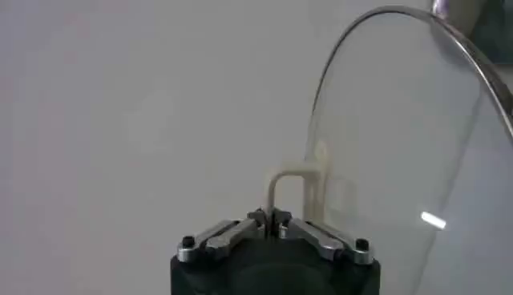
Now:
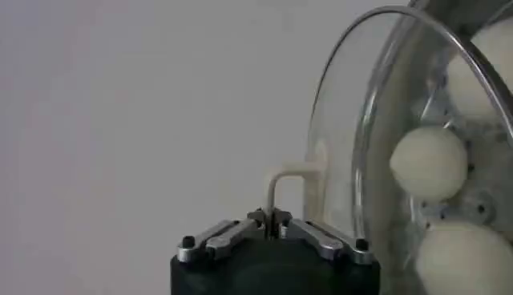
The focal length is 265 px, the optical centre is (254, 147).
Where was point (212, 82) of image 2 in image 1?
out of view
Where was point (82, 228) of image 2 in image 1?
[106, 108]
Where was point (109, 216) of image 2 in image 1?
[134, 96]
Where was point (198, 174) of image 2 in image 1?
[230, 48]
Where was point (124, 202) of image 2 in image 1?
[150, 79]
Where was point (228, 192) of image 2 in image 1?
[262, 71]
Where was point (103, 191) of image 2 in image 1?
[128, 67]
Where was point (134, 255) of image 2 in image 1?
[158, 140]
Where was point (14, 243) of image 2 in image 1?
[39, 122]
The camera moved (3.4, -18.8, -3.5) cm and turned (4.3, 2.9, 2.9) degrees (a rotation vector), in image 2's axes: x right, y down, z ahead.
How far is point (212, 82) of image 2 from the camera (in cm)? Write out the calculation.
Match in image 1: out of view, so can't triangulate
Estimated depth ~ 47.5 cm
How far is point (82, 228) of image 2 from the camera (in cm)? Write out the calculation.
Match in image 1: (106, 108)
Lens distortion: small
Without the rotation = (106, 108) rotated by (-4.3, -2.9, -2.9) degrees = (88, 135)
Shift in y = 135 - 228 = -93 px
Pixels from centre = 135 - 147 = -12 px
Depth = (focal length * move down - pixels from centre * move ahead) / shift = (265 * (-18.8) - (-12) * (-3.5)) / (-93) = (-4982 - 42) / (-93) = -5024 / (-93) = 54.0 cm
